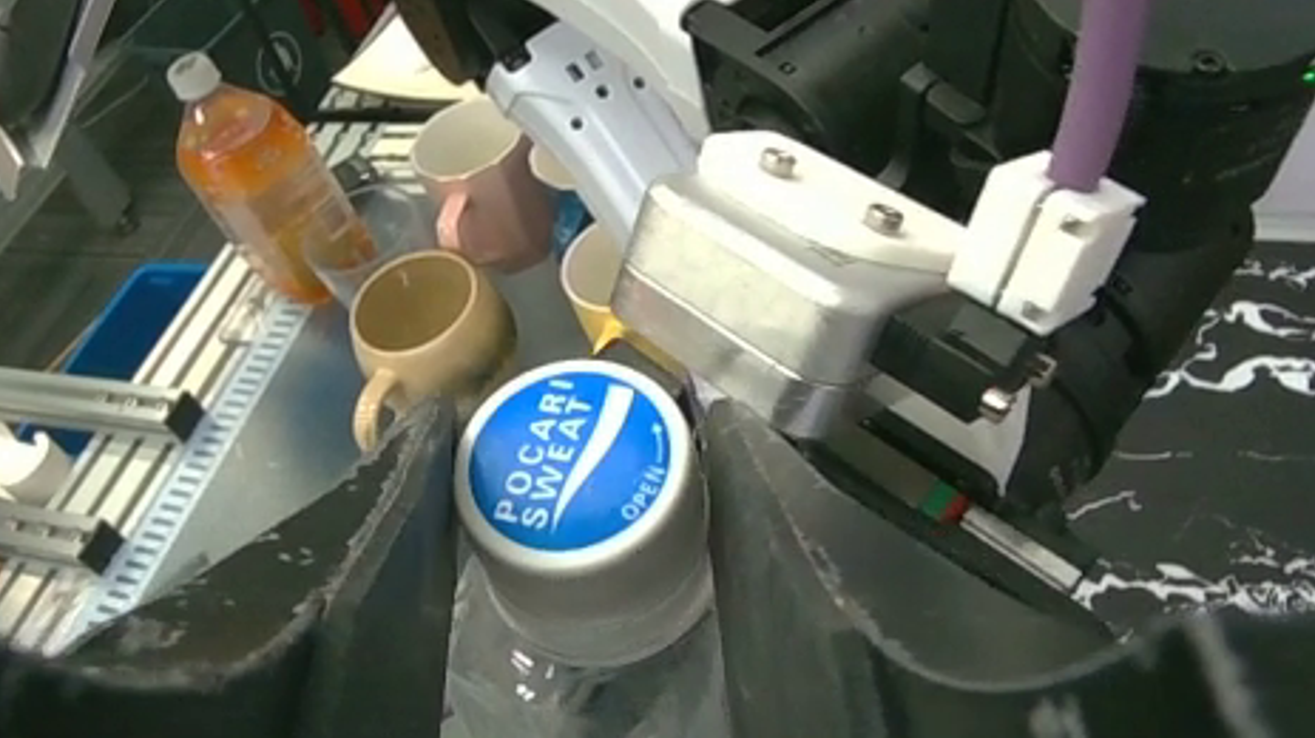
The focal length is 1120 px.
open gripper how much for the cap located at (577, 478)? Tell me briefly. About 27 millimetres across.
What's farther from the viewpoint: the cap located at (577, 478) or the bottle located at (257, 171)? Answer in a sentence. The bottle lies farther out.
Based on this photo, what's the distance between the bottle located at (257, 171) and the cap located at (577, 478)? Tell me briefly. roughly 686 millimetres
